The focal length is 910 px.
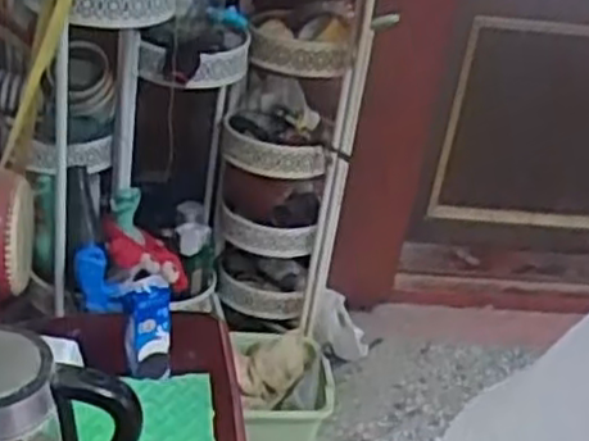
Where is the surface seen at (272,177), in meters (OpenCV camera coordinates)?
(-0.044, -0.086, 1.826)

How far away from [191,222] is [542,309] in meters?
1.063

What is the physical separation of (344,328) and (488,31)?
836 millimetres

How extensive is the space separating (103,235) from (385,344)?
0.891 m

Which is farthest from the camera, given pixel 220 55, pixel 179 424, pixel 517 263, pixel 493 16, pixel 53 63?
pixel 517 263

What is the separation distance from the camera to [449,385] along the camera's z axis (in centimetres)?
221.0

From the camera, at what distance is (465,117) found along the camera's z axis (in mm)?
2452

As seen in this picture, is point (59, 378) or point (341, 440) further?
point (341, 440)

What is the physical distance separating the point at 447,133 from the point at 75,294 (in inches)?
48.81

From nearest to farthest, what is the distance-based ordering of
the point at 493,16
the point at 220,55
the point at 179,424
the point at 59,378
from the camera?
the point at 59,378
the point at 179,424
the point at 220,55
the point at 493,16

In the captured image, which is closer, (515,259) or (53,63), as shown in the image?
(53,63)

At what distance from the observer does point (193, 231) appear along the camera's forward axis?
193.3 centimetres

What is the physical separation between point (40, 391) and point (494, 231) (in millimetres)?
2085

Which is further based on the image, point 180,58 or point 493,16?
point 493,16

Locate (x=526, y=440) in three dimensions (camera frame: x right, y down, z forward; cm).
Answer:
(7.8, 7.4, 30.7)

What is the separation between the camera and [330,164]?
185.5cm

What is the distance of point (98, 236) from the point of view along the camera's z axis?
159.4 cm

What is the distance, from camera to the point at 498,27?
2327mm

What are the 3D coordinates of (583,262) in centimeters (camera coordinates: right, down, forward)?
(81.9, 12.1, 263.9)

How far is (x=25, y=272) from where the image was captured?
60.11 inches

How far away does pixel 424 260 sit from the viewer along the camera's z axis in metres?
2.703

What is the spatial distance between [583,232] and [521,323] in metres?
0.429

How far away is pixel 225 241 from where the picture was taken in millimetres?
1973
